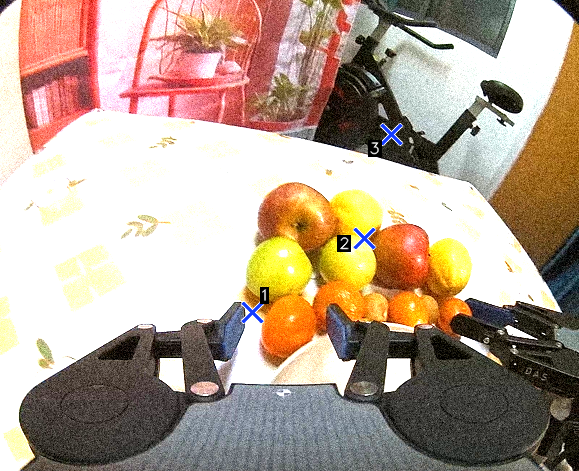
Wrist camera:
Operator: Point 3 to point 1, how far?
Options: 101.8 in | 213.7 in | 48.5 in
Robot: 48.5 in
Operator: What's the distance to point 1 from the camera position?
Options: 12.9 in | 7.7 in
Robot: 7.7 in
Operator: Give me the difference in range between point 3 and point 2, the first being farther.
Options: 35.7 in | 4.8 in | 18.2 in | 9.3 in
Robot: 35.7 in
